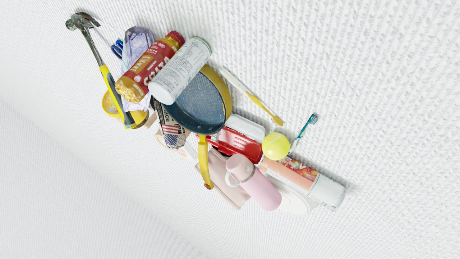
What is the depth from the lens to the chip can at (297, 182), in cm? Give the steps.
Opposite edges: (263, 157), (342, 201)
Physical span across the view: about 22.7 cm
Apparent span = sqrt((342 - 263)^2 + (201 - 157)^2) = 90 px
Focal length: about 330 px
Depth = focal length * physical span / apparent span = 330 * 22.7 / 90 = 83.2 cm
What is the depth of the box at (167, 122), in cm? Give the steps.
Opposite edges: (155, 98), (170, 148)
Physical span across the view: about 14.2 cm
Apparent span = sqrt((170 - 155)^2 + (148 - 98)^2) = 52 px
Depth = focal length * physical span / apparent span = 330 * 14.2 / 52 = 90.1 cm
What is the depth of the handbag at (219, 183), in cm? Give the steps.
Opposite edges: (208, 151), (240, 208)
Physical span across the view: about 21.3 cm
Apparent span = sqrt((240 - 208)^2 + (208 - 151)^2) = 65 px
Depth = focal length * physical span / apparent span = 330 * 21.3 / 65 = 108.1 cm
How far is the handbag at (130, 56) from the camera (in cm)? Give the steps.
Opposite edges: (139, 26), (134, 110)
Physical span across the view: about 20.1 cm
Apparent span = sqrt((139 - 134)^2 + (110 - 26)^2) = 84 px
Depth = focal length * physical span / apparent span = 330 * 20.1 / 84 = 79.0 cm
